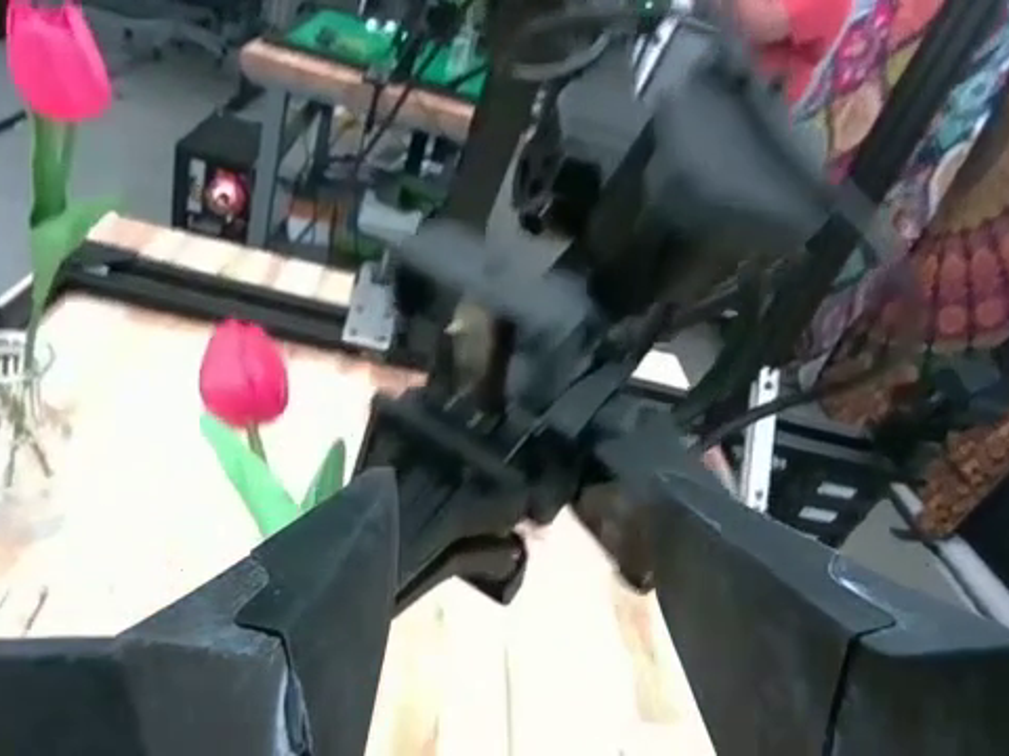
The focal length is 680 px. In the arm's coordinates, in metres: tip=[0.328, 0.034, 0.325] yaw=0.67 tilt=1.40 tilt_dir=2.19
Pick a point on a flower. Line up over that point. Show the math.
Flower: at (57, 66)
Where the gripper would land: below the picture
Error right in the picture ~ -0.181 m
Error up in the picture ~ 0.217 m
Picture right, in the arm's axes = (cos(yaw), sin(yaw)) = (cos(0.67), sin(0.67)) = (0.784, 0.621)
Picture up, in the arm's axes = (-sin(yaw), cos(yaw)) = (-0.621, 0.784)
Move = error right * picture right + error up * picture up = -0.181 * (0.784, 0.621) + 0.217 * (-0.621, 0.784) = (-0.277, 0.058) m
Target = tip + move = (0.328, 0.034) + (-0.277, 0.058) = (0.051, 0.092) m
Distance to move = sqrt((-0.277)**2 + 0.058**2) = 0.283 m
Lined up before moving (within 0.02 m)? 0.283 >= 0.02, so no
